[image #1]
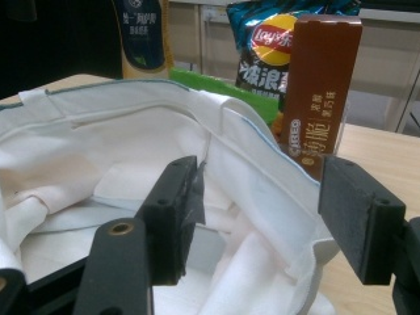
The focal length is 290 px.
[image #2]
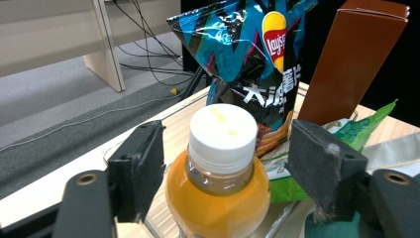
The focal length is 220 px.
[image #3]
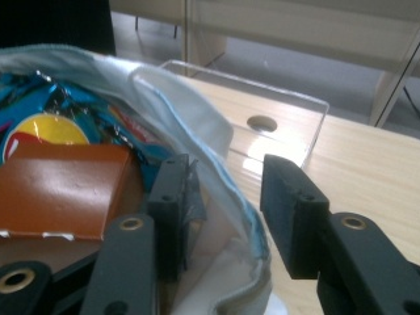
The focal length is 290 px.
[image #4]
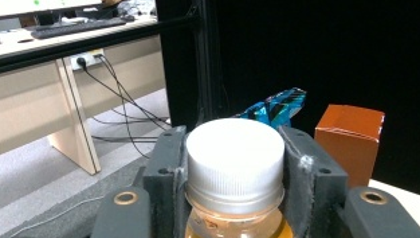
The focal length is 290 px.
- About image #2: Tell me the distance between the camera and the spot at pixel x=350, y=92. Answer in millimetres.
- I'd say 212 millimetres.
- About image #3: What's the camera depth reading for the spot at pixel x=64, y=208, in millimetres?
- About 135 millimetres.
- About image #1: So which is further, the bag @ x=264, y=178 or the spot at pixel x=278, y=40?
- I think the spot at pixel x=278, y=40.
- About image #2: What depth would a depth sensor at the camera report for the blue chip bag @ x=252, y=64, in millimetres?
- The depth is 183 millimetres.
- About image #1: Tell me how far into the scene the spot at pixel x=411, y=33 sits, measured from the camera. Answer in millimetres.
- Looks like 1228 millimetres.
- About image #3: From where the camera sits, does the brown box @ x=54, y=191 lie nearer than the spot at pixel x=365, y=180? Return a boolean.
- True
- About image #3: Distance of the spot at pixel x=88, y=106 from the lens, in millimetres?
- Approximately 170 millimetres.
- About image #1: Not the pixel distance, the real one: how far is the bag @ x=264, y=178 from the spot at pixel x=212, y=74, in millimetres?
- Approximately 1670 millimetres.
